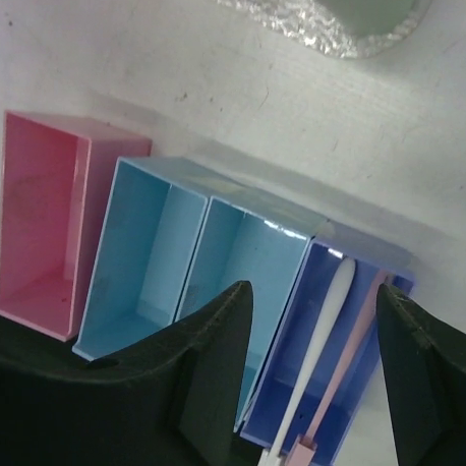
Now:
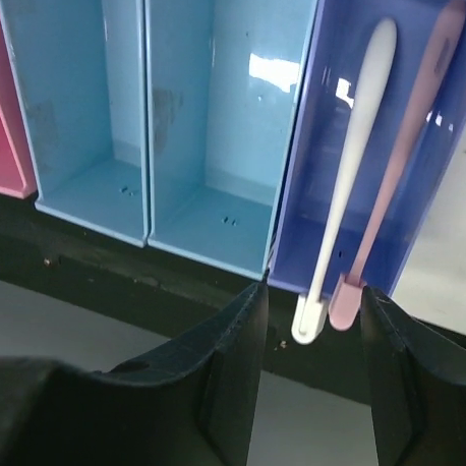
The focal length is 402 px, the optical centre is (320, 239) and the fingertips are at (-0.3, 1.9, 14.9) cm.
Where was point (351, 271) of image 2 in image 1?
[306, 433]
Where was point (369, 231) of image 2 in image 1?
[325, 399]
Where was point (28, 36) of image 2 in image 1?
[113, 239]
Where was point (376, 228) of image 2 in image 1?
[331, 397]
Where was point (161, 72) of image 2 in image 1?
[195, 276]
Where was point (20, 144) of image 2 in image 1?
[79, 304]
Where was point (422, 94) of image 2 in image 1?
[368, 311]
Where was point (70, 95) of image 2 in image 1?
[123, 271]
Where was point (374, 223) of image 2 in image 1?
[330, 393]
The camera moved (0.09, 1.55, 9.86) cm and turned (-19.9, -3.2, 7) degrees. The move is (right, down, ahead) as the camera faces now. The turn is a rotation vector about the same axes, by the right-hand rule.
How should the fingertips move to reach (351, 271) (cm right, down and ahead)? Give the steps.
Same point in image 1: (306, 433)
Lens distortion: small
With the camera's turn undone = (306, 433) rotated by (19.9, 3.2, -7) degrees = (342, 280)
Shift in x = 342 − 351 = -9 px, too small to triangulate
Depth ≈ 22.7 cm
Right of the camera = (x − centre x) × depth ÷ focal length = (351 − 320) × 22.7 ÷ 402 = 1.8 cm
Down from the camera = (y − centre y) × depth ÷ focal length = (271 − 239) × 22.7 ÷ 402 = 1.8 cm
From the fingertips = (right, down, depth) − fingertips = (1.8, 1.8, 22.7) − (-0.3, 1.9, 14.9) = (2.1, -0.1, 7.8) cm
Between the fingers? no
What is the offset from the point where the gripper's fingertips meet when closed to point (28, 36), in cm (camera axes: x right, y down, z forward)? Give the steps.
Same point in image 1: (113, 239)
Lens distortion: small
With the camera's turn undone = (113, 239) rotated by (19.9, 3.2, -7) degrees = (124, 121)
Shift in x = 124 − 28 = 96 px
Pixels from centre = 124 − 320 = -196 px
Depth = (focal length × move right − pixels from centre × move ahead) ÷ shift = (402 × 0.09 − (-196) × 9.86) ÷ 96 = (36.18 − (-1932.56)) ÷ 96 = 1968.74 ÷ 96 = 20.5 cm
Right of the camera ≈ -15.1 cm
Down from the camera ≈ -10.5 cm
From the fingertips = (right, down, depth) − fingertips = (-15.1, -10.5, 20.5) − (-0.3, 1.9, 14.9) = (-14.8, -12.4, 5.6) cm
Between the fingers? no
